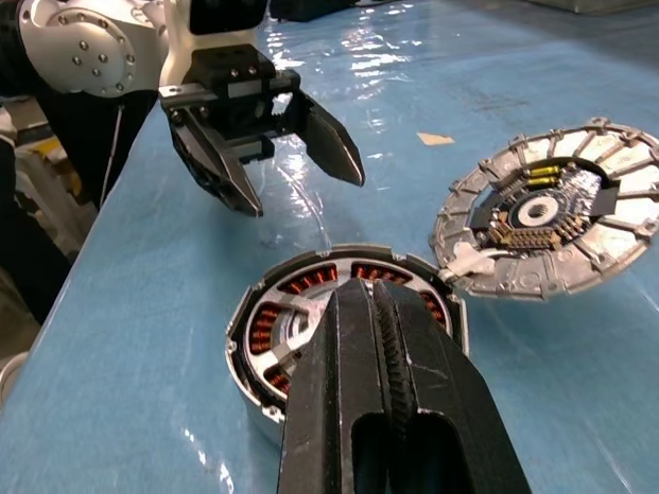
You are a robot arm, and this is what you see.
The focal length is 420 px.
Q1. Would pixel (94, 426) be more than 90 millimeters from the camera in this shot?
A1. yes

Q2. what is distance of pixel (346, 73) to the camera
A2. around 535 millimeters

Q3. Tell me the distance from the viewpoint to pixel (557, 31).
A3. around 591 millimeters

Q4. Could you estimate how far pixel (408, 341) is from the camera?
A4. around 72 millimeters

Q5. Pixel (577, 198) is how far from the camera?
A5. around 169 millimeters

Q6. Pixel (577, 198) from pixel (346, 73), distance?
A6. around 425 millimeters

Q7. Depth to pixel (466, 387), please.
A7. around 65 millimeters

Q8. From this vantage point, how far off is pixel (137, 211)?
A8. around 313 millimeters

